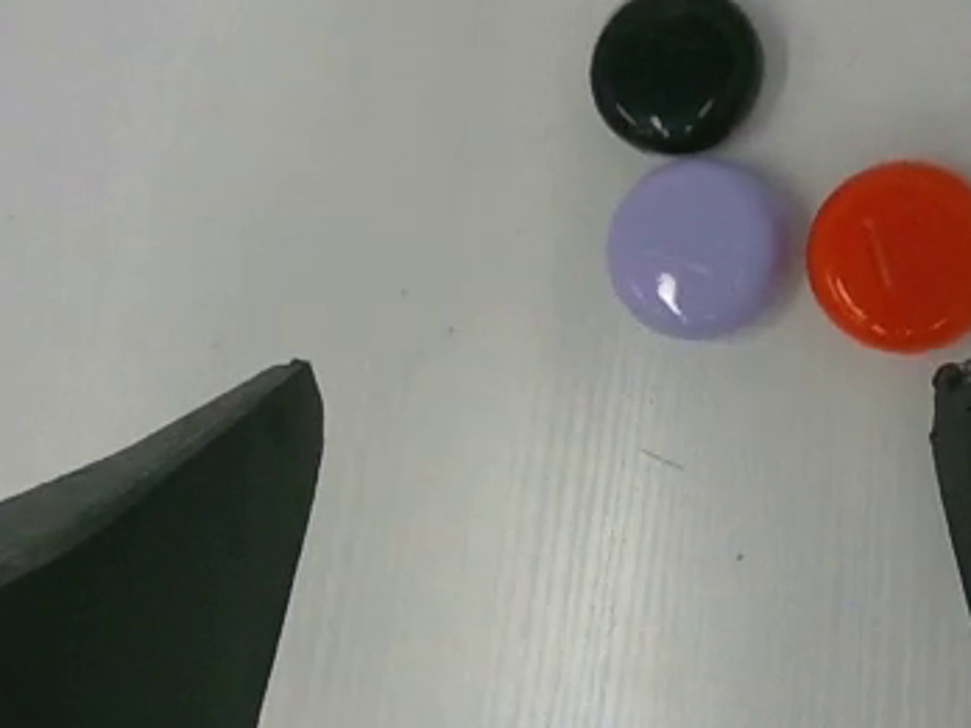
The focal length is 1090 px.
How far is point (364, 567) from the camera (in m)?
0.323
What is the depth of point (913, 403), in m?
0.281
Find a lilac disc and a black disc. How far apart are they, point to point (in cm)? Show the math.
Lilac disc: pixel (696, 252), depth ≈ 29.8 cm
Black disc: pixel (673, 65), depth ≈ 30.0 cm
Difference in the image plane ≈ 5.2 cm
Depth difference = 30.0 - 29.8 = 0.2 cm
Total distance = √(difference in the image plane² + depth difference²) = √(5.2² + 0.2²) = 5.2 cm
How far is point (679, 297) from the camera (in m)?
0.291
